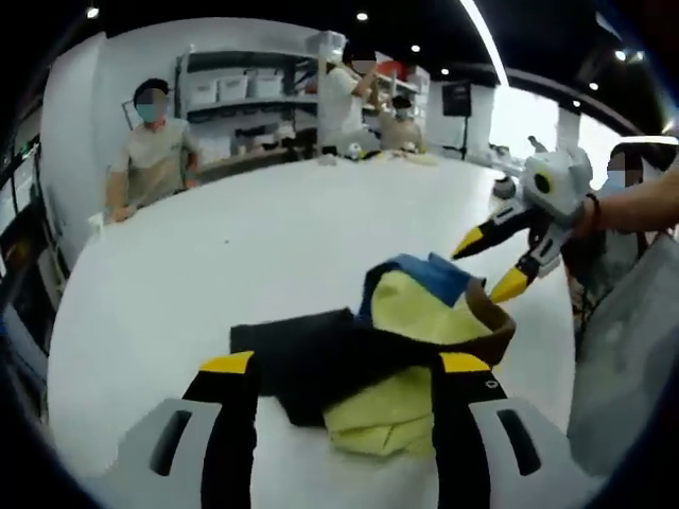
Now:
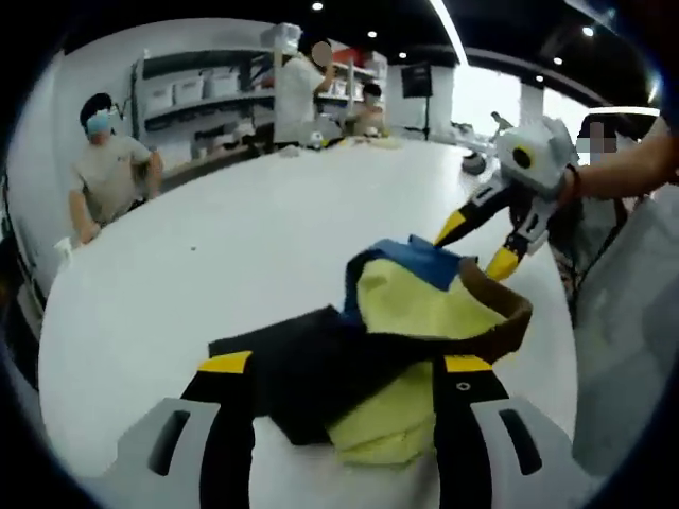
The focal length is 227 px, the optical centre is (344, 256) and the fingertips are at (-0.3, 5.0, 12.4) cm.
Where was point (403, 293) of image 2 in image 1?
[413, 305]
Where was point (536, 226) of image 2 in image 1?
[549, 251]
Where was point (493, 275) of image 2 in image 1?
[499, 293]
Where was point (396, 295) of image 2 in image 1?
[406, 306]
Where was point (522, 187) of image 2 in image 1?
[542, 212]
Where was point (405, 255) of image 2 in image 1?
[420, 270]
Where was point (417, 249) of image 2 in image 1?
[433, 267]
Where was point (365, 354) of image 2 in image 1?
[369, 353]
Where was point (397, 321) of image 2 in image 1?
[402, 329]
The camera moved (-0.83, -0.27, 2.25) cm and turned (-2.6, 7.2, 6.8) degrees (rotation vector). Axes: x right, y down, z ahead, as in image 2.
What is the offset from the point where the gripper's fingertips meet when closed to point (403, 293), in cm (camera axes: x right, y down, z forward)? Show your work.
Same point in image 1: (413, 305)
Lens distortion: too large to triangulate
Estimated depth ≈ 20.1 cm
Right of the camera ≈ 5.4 cm
Down from the camera ≈ 3.4 cm
Offset = (right, down, depth) - fingertips = (5.4, 3.4, 20.1) - (-0.3, 5.0, 12.4) = (5.7, -1.6, 7.7) cm
Between the fingers? no
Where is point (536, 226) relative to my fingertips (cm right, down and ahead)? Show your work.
Same point in image 1: (549, 251)
Lens distortion: too large to triangulate
Estimated depth ≈ 17.2 cm
Right of the camera ≈ 20.0 cm
Down from the camera ≈ -3.1 cm
Offset = (right, down, depth) - fingertips = (20.0, -3.1, 17.2) - (-0.3, 5.0, 12.4) = (20.3, -8.1, 4.8) cm
Between the fingers? no
